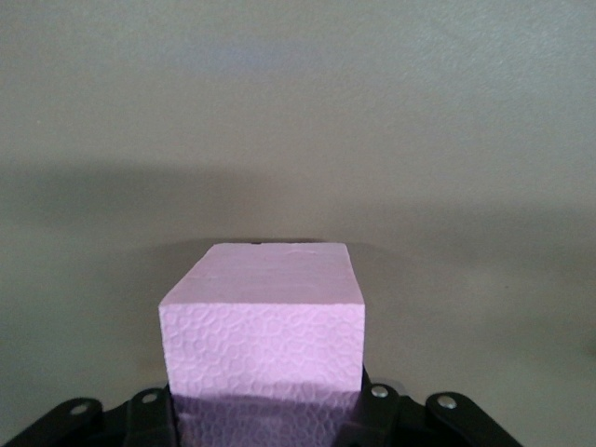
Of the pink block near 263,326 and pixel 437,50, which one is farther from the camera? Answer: pixel 437,50
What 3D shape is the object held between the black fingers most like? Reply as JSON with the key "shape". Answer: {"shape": "cuboid"}
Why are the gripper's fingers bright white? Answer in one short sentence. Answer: The gripper's fingers are actually black, not white.
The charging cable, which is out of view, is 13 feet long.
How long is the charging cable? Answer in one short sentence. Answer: The charging cable is 13 feet long.
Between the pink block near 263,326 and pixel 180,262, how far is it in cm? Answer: 9.8
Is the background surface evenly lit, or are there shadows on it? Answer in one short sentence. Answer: There are soft shadows on the background surface.
